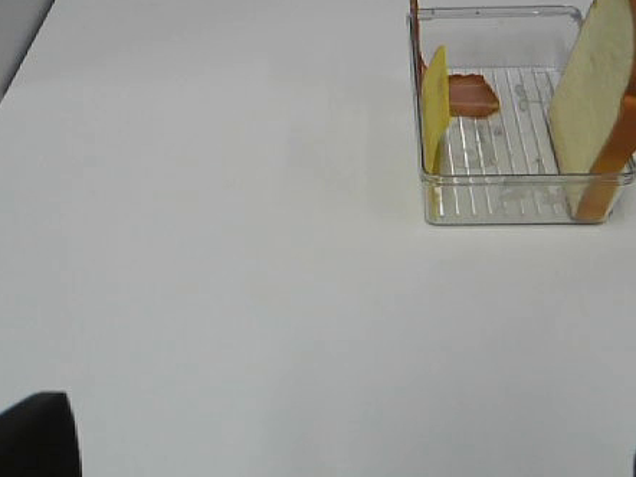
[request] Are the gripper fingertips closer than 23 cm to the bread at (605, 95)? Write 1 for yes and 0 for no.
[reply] 0
